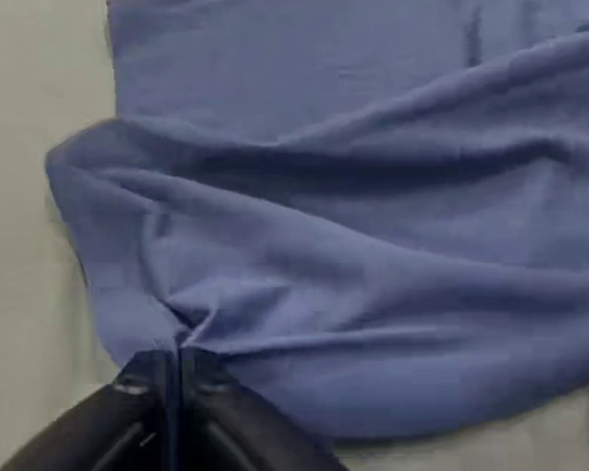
[request] Say whether the point at (91,29) sits closer to the lens than the point at (164,191) does. Answer yes or no.
[reply] No.
[request] For the point at (220,93) and the point at (147,173), which is farther from the camera?
[reply] The point at (220,93).
[request] Report the depth value at the point at (323,358).
[reply] About 14.3 centimetres.
[request] I'm wondering how far the point at (202,91) is from the point at (234,265).
[reply] About 11.2 centimetres.
[request] The point at (202,91) — depth?
[reply] About 21.9 centimetres.
